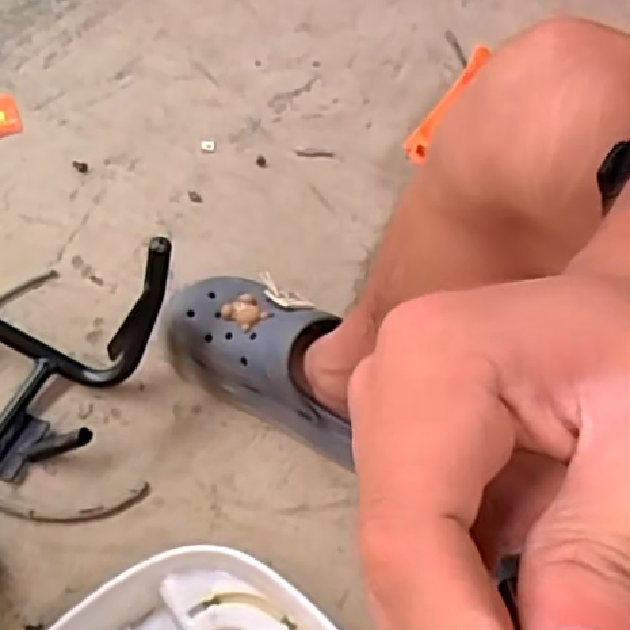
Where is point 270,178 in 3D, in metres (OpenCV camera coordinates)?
(-0.050, -0.153, 0.890)

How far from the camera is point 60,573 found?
0.67 meters

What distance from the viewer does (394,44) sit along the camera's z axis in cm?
100.5

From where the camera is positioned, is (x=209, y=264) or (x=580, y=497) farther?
(x=209, y=264)

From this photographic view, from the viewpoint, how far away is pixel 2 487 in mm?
704

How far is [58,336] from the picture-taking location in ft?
2.56

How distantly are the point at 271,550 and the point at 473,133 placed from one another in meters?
0.43

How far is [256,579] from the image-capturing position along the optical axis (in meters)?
0.62

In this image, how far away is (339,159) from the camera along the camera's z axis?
90.4cm

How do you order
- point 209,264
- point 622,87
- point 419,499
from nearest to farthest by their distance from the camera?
point 419,499
point 622,87
point 209,264

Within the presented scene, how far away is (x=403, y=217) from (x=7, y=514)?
44.4 centimetres

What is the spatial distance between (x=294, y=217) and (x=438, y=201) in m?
0.46

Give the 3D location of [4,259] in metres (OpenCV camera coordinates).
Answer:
(-0.326, -0.059, 0.842)

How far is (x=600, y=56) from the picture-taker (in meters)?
0.32

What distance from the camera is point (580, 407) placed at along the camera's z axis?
15.6cm

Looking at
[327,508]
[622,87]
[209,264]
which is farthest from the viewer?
[209,264]

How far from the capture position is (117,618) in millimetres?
628

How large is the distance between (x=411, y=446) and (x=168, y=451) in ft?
1.99

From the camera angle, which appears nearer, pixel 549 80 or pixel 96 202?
pixel 549 80

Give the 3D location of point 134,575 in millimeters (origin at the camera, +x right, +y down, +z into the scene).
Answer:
(-137, 197, 624)

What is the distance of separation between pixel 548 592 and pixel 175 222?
75.9 centimetres

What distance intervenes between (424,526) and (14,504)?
2.098 ft

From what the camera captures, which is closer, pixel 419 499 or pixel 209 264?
pixel 419 499
